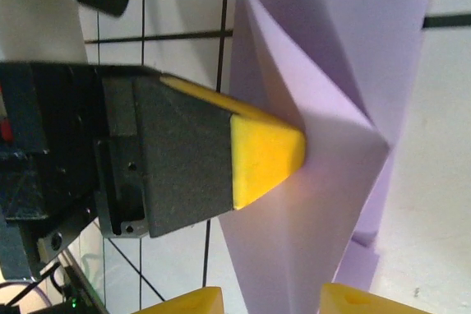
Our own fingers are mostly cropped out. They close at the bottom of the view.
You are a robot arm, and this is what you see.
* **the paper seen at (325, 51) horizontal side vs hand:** right
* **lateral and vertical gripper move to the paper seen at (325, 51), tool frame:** right 2 centimetres, up 6 centimetres
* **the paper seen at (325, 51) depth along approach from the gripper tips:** 7 centimetres
